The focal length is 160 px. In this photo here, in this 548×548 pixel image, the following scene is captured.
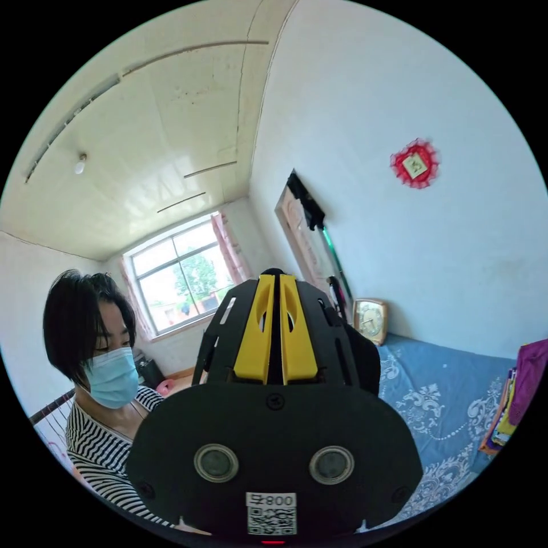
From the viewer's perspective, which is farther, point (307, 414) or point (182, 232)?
point (182, 232)

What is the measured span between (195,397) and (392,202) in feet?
3.196

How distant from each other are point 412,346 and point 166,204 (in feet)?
11.997

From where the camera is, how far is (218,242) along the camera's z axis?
10.028 ft

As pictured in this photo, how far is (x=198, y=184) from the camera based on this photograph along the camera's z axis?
2.190 metres

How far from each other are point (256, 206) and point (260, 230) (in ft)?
1.649

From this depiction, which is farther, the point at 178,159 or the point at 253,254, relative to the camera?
the point at 253,254

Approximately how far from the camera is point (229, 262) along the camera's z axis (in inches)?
119.88

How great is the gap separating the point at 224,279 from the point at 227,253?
1.998 feet

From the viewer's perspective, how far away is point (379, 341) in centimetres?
93.4

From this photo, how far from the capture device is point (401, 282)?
30.92 inches

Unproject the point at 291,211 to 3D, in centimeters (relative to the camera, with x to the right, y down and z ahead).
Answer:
(17.6, -82.0, 182.6)

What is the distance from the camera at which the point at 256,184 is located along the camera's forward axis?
2.404 m

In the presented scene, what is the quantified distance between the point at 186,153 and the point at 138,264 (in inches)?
115.03

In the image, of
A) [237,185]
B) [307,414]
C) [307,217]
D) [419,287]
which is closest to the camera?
[307,414]

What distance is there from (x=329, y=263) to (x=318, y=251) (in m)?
0.206

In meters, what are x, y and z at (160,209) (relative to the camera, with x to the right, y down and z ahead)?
(-2.144, -1.288, 2.337)

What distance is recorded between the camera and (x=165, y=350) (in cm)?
292.6

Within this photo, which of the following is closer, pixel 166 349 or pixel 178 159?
pixel 178 159

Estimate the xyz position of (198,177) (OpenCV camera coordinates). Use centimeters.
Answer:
(-120.5, -158.8, 202.8)

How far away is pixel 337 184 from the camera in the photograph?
0.947 m

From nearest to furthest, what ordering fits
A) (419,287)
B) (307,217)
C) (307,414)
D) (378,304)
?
1. (307,414)
2. (419,287)
3. (378,304)
4. (307,217)

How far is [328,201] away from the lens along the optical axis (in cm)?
111.8
